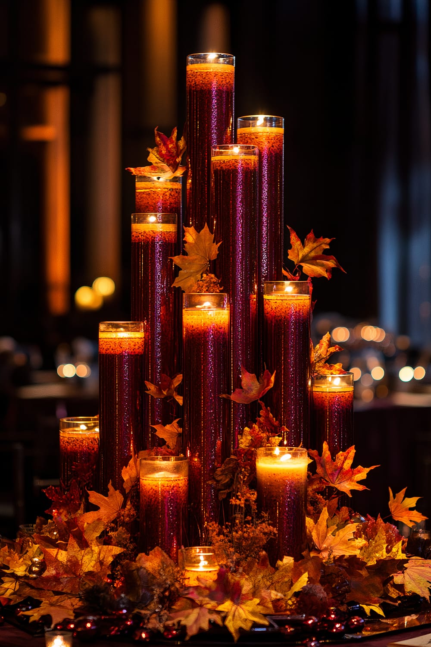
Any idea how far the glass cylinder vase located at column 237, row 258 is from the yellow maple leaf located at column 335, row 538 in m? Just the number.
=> 0.54
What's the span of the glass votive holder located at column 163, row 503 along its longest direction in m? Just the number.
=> 0.16
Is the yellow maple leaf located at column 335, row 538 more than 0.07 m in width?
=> Yes
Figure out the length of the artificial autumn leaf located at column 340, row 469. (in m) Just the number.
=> 0.12
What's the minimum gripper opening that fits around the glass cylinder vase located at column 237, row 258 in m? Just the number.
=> 0.07
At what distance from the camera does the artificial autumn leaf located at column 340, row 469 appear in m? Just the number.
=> 2.60
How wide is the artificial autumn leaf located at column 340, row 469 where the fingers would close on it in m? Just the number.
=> 0.08
